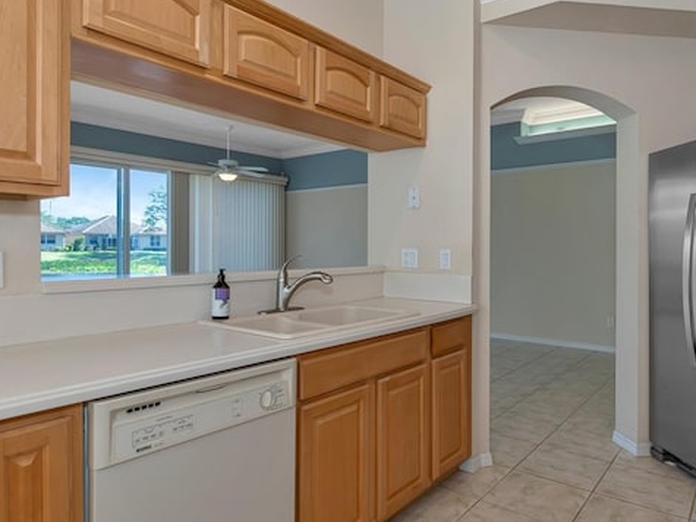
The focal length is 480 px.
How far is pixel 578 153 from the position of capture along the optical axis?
5.64 metres

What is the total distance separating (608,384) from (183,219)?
17.2 feet

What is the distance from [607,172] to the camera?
5.42 m

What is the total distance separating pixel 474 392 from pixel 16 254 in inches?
88.4

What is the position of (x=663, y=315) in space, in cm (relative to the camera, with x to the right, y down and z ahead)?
(179, 31, 265)

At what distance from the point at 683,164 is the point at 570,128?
11.6 feet

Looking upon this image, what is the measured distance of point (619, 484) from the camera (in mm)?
2483

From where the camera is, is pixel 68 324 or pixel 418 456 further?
pixel 418 456

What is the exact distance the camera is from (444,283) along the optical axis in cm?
275

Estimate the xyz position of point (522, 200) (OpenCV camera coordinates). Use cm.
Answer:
(225, -78, 611)

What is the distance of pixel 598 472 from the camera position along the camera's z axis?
103 inches

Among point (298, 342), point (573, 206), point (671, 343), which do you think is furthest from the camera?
point (573, 206)

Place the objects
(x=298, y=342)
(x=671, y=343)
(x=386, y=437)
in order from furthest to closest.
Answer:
1. (x=671, y=343)
2. (x=386, y=437)
3. (x=298, y=342)

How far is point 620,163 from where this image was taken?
3034mm

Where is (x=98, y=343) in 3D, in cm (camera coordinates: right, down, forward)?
(-80, 27, 162)

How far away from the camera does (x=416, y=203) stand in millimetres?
2879

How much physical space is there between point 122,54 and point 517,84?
7.04ft

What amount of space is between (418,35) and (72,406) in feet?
8.67

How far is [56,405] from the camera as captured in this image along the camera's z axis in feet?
3.70

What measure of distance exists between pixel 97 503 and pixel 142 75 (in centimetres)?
136

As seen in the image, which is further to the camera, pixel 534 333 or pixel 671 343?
pixel 534 333

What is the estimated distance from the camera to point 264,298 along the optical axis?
7.72ft

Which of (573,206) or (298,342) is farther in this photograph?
(573,206)
